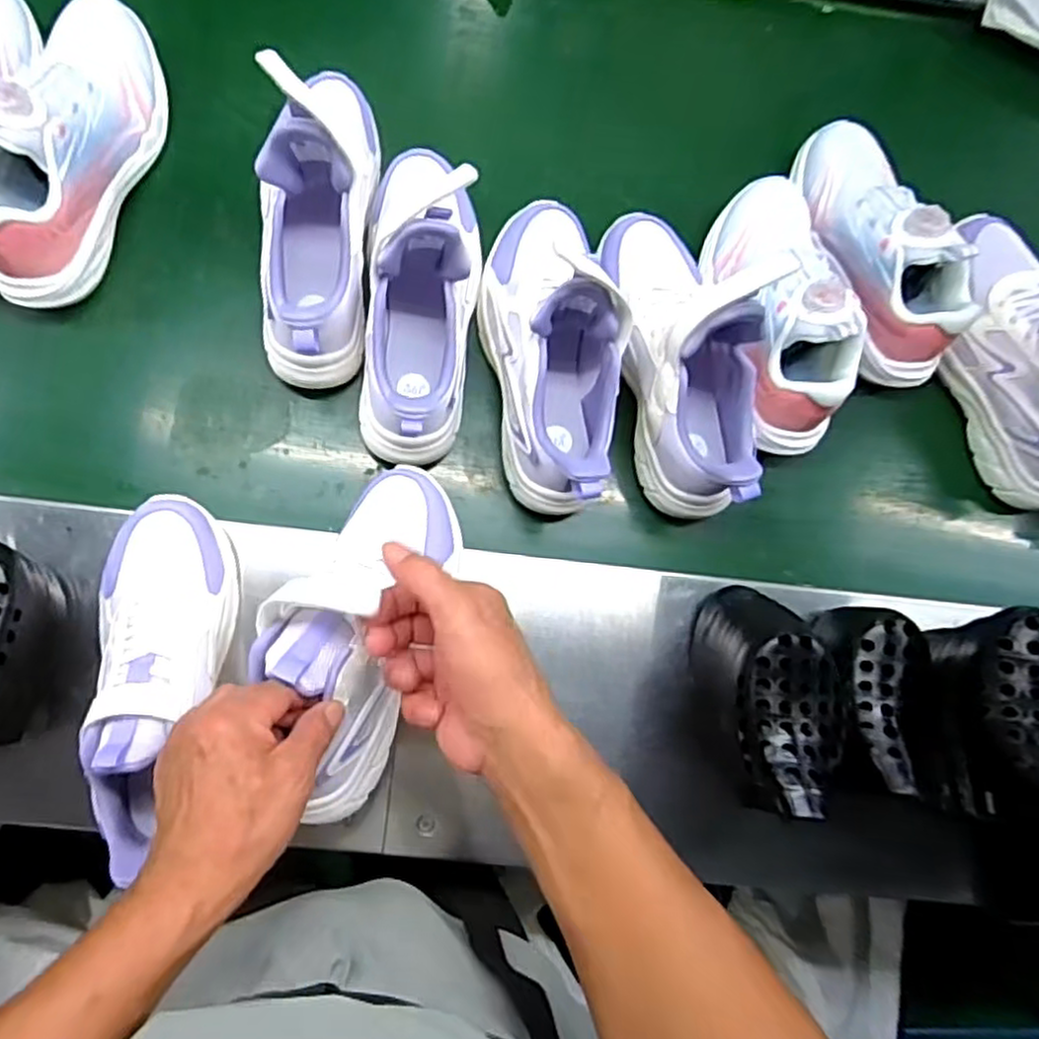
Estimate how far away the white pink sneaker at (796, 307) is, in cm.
59.7
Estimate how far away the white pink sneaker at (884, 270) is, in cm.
60.7
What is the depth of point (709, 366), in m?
0.518
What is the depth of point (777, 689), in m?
0.474
